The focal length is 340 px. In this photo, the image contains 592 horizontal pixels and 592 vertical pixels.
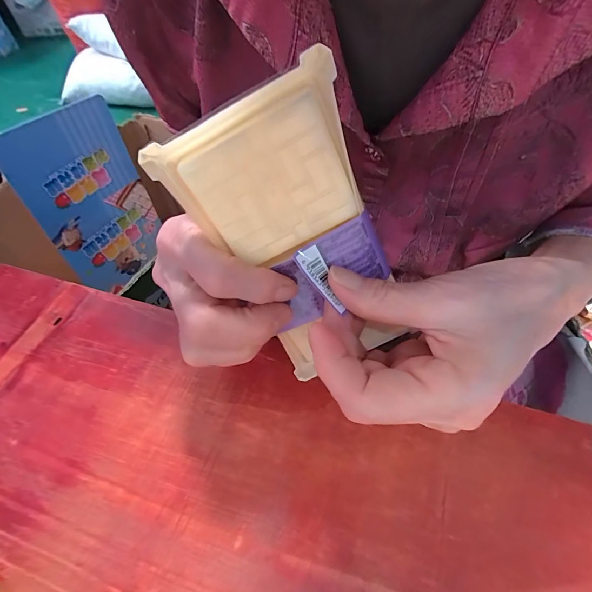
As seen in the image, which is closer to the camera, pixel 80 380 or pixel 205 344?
pixel 205 344

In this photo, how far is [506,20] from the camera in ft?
0.486

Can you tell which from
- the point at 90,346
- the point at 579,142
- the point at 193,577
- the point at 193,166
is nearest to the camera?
the point at 193,166

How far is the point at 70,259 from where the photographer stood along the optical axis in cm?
43.9

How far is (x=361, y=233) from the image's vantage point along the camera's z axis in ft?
0.500

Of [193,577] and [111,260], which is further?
[111,260]

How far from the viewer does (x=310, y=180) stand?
0.140 meters

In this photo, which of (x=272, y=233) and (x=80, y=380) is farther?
(x=80, y=380)

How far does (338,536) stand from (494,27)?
0.827 ft

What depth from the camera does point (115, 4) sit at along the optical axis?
23.0 centimetres

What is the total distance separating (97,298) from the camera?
26.9cm

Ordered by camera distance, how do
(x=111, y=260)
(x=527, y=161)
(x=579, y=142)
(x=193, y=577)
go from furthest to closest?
1. (x=111, y=260)
2. (x=527, y=161)
3. (x=579, y=142)
4. (x=193, y=577)

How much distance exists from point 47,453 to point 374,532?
0.623ft

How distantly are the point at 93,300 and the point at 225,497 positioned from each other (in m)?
0.180

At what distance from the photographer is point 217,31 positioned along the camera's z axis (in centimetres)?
21.4

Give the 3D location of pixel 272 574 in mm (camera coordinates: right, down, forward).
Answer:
(-11, 135, 156)

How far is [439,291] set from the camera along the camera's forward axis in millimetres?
134

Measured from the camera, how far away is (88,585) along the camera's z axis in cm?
16.0

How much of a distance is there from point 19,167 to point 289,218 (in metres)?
0.358

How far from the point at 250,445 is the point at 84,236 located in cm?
38.1

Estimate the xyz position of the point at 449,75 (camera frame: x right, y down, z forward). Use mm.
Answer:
(76, -108, 166)

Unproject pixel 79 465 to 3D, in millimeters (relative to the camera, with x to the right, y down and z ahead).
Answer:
(-122, 97, 194)

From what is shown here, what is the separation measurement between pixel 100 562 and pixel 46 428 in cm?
8.6
